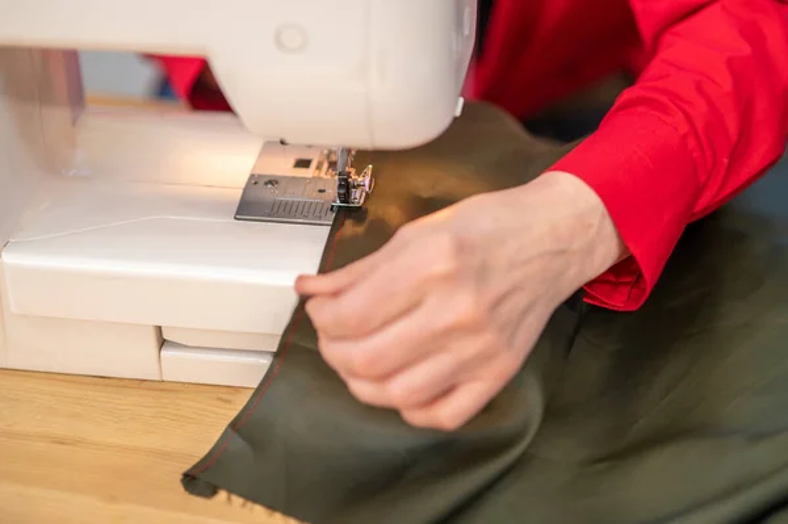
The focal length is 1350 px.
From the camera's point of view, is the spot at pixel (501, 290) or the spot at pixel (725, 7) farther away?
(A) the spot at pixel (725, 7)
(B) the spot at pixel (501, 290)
A
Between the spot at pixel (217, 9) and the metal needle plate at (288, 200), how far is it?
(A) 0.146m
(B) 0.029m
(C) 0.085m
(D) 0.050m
A
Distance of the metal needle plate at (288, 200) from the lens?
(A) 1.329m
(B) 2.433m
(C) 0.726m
C
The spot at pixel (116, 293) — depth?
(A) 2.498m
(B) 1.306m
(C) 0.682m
C
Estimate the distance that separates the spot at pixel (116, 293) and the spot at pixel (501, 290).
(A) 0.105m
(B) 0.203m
B
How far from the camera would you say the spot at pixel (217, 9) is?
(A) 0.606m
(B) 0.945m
A
